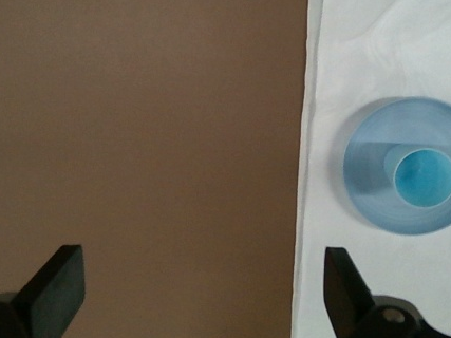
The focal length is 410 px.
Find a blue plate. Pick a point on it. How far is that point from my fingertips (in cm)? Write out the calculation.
Where the fingertips would meet: pixel (203, 271), depth ≈ 16.4 cm
Blue plate: pixel (419, 121), depth ≈ 57.6 cm
Forward = object depth - fingertip depth = 57.6 - 16.4 = 41.2 cm
Right of the fingertips ≈ 28.0 cm
Down from the fingertips ≈ -5.4 cm
Straight-line distance = sqrt(forward^2 + right^2 + down^2) = sqrt(41.2^2 + 28.0^2 + (-5.4)^2) = 50.1 cm
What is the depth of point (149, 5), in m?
0.59
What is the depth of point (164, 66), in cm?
59.8
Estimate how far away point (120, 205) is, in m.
0.63
